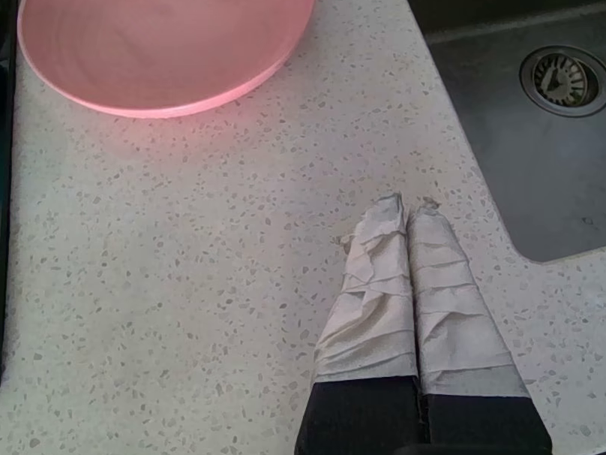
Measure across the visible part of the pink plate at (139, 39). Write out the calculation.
Actual size ≈ 18.7 cm
Endpoints: (19, 39), (298, 39)
Size in the image = 298 − 19 = 279 px
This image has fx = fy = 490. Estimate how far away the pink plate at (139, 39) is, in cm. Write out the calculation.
Distance from the camera = focal length × actual size ÷ size in the image = 490 × 18.7 ÷ 279 = 32.8 cm
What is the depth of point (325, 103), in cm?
33.2
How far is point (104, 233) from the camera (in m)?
0.289
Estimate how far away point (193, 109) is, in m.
0.302
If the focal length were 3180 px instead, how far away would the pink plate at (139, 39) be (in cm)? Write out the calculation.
Distance from the camera = focal length × actual size ÷ size in the image = 3180 × 18.7 ÷ 279 = 213.1 cm
